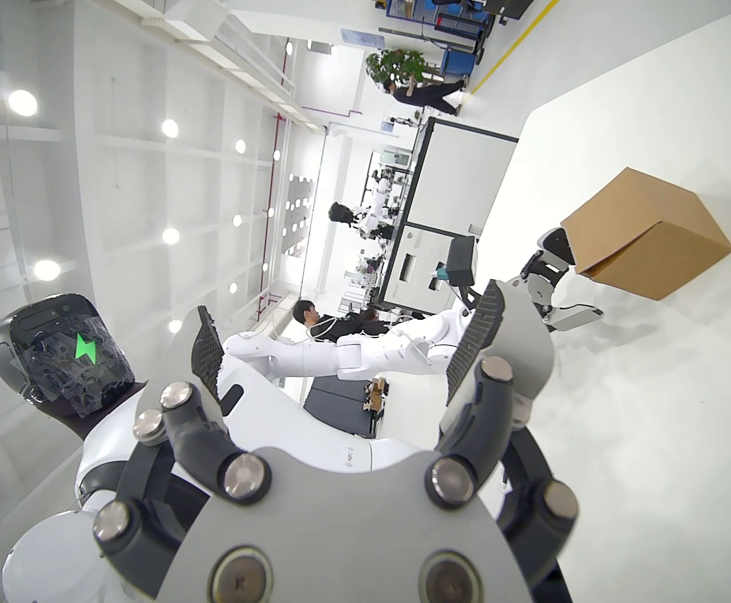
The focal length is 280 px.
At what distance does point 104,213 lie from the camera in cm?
330.7

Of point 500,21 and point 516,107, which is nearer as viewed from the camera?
point 516,107

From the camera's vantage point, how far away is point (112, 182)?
3.300 metres

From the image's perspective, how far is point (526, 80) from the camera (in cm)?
220.7

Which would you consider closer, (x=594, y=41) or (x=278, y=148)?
(x=594, y=41)

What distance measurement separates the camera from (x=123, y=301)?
3.773 m

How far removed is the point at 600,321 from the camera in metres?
0.320

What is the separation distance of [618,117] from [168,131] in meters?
4.955

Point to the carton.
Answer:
(645,234)

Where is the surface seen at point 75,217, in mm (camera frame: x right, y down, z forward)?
(-3165, -868, 3039)

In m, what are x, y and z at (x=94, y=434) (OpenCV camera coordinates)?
(-0.381, 0.214, 0.392)

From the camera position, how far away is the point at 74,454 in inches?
127.07

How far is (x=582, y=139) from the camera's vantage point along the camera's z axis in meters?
0.430

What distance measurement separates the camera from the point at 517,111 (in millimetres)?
2272

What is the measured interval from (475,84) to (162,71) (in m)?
4.468

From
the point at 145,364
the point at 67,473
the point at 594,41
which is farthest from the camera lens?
the point at 145,364

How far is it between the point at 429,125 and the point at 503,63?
3269 mm

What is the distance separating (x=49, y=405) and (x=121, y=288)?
4.234 metres
